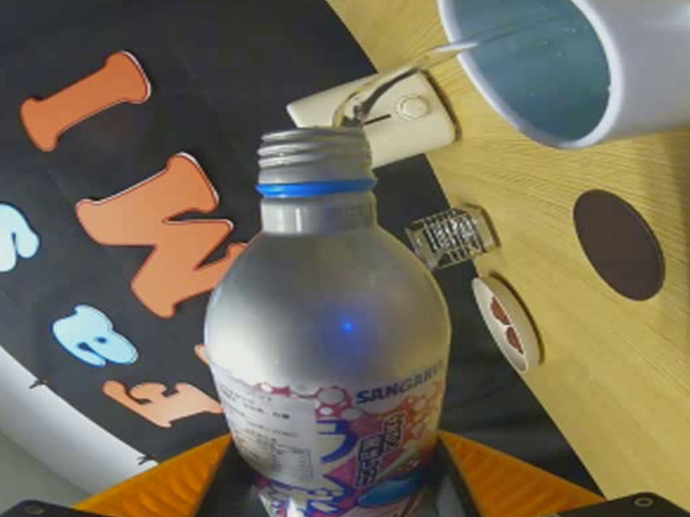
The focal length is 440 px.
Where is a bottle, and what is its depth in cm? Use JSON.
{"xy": [329, 314], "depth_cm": 9.4}
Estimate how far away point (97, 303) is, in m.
0.956
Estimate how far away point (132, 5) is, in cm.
56.3
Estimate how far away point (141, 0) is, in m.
0.560
